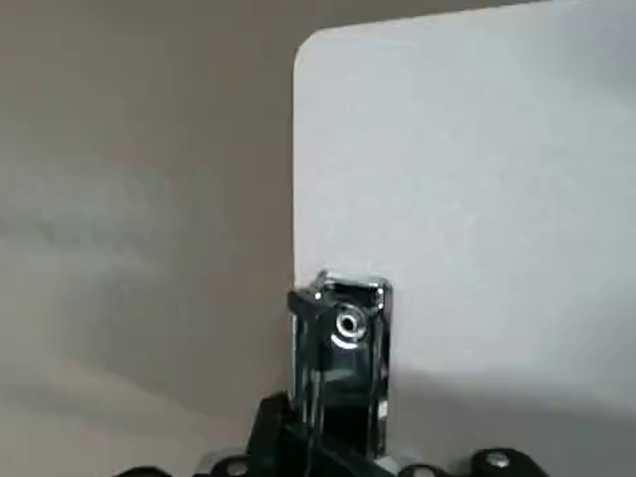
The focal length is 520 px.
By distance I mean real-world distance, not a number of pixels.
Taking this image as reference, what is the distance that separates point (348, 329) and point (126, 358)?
8.0 centimetres

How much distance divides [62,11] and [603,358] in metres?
0.170

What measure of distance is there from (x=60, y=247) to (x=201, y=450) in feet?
0.258

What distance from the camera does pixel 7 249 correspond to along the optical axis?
0.544 feet

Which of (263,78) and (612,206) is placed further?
(263,78)

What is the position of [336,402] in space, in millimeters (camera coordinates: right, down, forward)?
(4, 41, 128)

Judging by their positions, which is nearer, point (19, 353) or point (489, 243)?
point (489, 243)

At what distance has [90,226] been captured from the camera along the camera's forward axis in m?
0.159

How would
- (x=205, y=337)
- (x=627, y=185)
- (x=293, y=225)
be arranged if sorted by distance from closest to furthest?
(x=627, y=185)
(x=293, y=225)
(x=205, y=337)

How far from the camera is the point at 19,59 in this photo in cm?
15.5

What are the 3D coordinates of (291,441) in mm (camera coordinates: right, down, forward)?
(-6, 50, 125)

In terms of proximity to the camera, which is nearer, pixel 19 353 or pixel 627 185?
pixel 627 185

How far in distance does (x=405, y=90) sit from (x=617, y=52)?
0.044 meters

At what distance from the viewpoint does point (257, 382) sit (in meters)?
0.157

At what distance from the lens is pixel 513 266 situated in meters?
0.118

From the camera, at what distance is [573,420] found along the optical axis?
0.119m

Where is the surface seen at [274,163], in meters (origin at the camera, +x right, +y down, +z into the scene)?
(-0.012, -0.021, 0.146)

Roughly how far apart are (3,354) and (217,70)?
0.392 feet

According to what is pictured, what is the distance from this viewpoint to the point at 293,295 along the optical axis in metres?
0.130

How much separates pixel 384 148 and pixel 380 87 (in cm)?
1.4

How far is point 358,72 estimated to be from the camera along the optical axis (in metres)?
0.125

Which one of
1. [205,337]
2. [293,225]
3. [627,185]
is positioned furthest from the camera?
[205,337]

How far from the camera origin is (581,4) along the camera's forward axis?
0.110m
